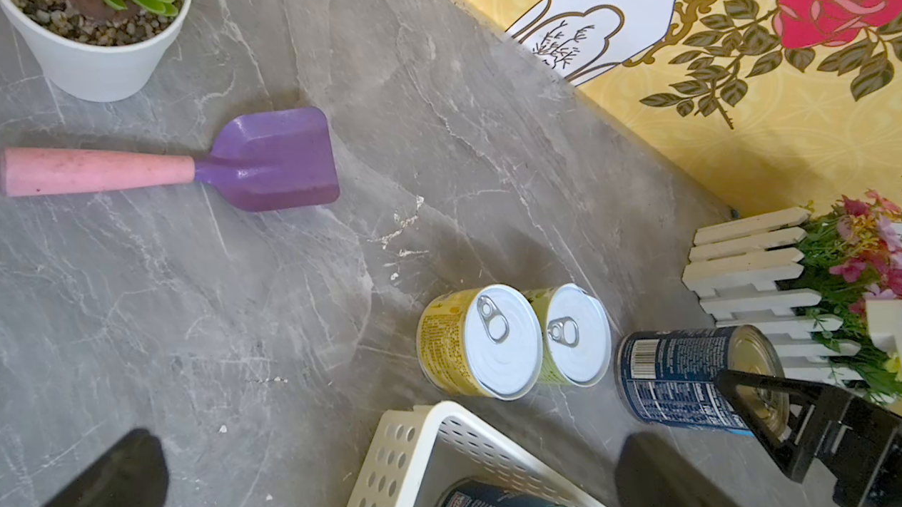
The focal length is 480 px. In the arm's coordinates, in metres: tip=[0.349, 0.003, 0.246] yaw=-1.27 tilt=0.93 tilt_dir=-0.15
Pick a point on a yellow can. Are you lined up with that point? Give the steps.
Yellow can: at (477, 326)
Where the gripper would land, going straight down: (188, 396)
Gap right in the image: about 0.180 m
Gap up in the image: about 0.040 m
Image right, in the arm's axes = (cos(yaw), sin(yaw)) = (cos(-1.27), sin(-1.27)) = (0.296, -0.955)
Image up, in the arm's axes = (-sin(yaw), cos(yaw)) = (0.955, 0.296)
Move = gap right * image right + gap up * image up = 0.180 * (0.296, -0.955) + 0.040 * (0.955, 0.296) = (0.091, -0.160) m
New position = tip + move = (0.349, 0.003) + (0.091, -0.160) = (0.440, -0.157) m
Distance to move = sqrt(0.091^2 + (-0.160)^2) = 0.184 m
Lined up (within 0.02 m)? 0.184 >= 0.02, so no
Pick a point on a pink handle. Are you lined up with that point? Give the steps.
Pink handle: at (34, 172)
Where the gripper would land, going straight down: (188, 396)
Gap right in the image: about -0.097 m
Gap up in the image: about 0.110 m
Image right, in the arm's axes = (cos(yaw), sin(yaw)) = (cos(-1.27), sin(-1.27)) = (0.296, -0.955)
Image up, in the arm's axes = (-sin(yaw), cos(yaw)) = (0.955, 0.296)
Move = gap right * image right + gap up * image up = -0.097 * (0.296, -0.955) + 0.110 * (0.955, 0.296) = (0.076, 0.125) m
New position = tip + move = (0.349, 0.003) + (0.076, 0.125) = (0.425, 0.128) m
Distance to move = sqrt(0.076^2 + 0.125^2) = 0.146 m
Lined up (within 0.02 m)? 0.146 >= 0.02, so no
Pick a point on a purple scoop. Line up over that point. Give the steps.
Purple scoop: at (272, 169)
Where the gripper would land, going straight down: (188, 396)
Gap right in the image: about 0.038 m
Gap up in the image: about 0.142 m
Image right, in the arm's axes = (cos(yaw), sin(yaw)) = (cos(-1.27), sin(-1.27)) = (0.296, -0.955)
Image up, in the arm's axes = (-sin(yaw), cos(yaw)) = (0.955, 0.296)
Move = gap right * image right + gap up * image up = 0.038 * (0.296, -0.955) + 0.142 * (0.955, 0.296) = (0.147, 0.006) m
New position = tip + move = (0.349, 0.003) + (0.147, 0.006) = (0.496, 0.009) m
Distance to move = sqrt(0.147^2 + 0.006^2) = 0.147 m
Lined up before the move (within 0.02 m)? 0.147 >= 0.02, so no
